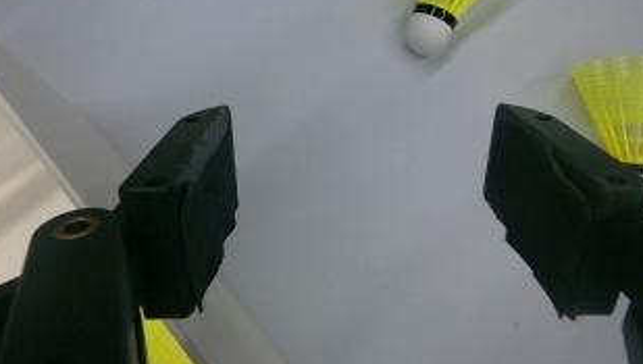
Prompt: Could you estimate how far the surface at (381,279) is from the camera? Roughly is fine.
Response: 10 inches.

Prompt: Does the camera see the surface at (140,21) at a greater distance than the surface at (583,229)? Answer yes or no.
Response: Yes.

Prompt: Please determine how far apart the surface at (583,229) and the surface at (381,279) are. Roughly is fine.
Response: 7 inches.

Prompt: What is the distance between the camera and the surface at (508,42)? Roughly is fine.
Response: 11 inches.

Prompt: At what distance from the camera does the surface at (612,360) appear? Roughly is fine.
Response: 10 inches.

